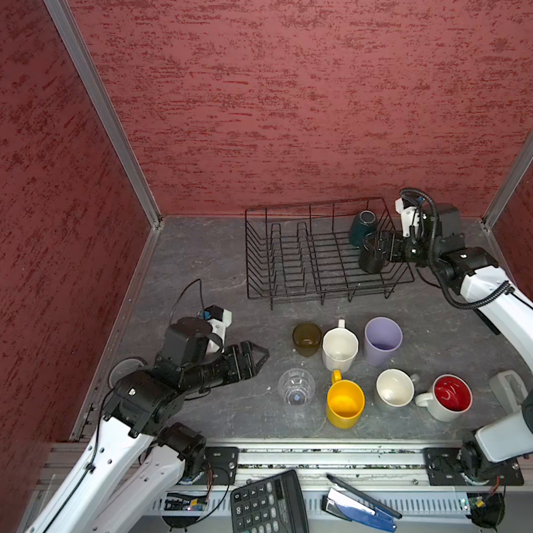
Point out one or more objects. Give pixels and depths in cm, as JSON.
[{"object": "black mug", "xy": [374, 264], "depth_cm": 105.7}, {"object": "dark green ceramic mug", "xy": [366, 223], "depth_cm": 105.0}, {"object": "clear glass cup", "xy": [296, 386], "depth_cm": 85.7}, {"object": "olive green glass cup", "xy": [307, 339], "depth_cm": 93.0}, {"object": "blue black stapler", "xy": [343, 500], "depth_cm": 69.9}, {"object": "lilac plastic cup", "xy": [382, 335], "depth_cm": 85.1}]
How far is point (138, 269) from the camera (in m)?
1.149
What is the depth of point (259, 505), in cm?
69.3
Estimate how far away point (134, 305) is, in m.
1.032
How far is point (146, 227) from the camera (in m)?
1.255
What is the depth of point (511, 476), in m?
0.741
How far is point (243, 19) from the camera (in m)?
0.788
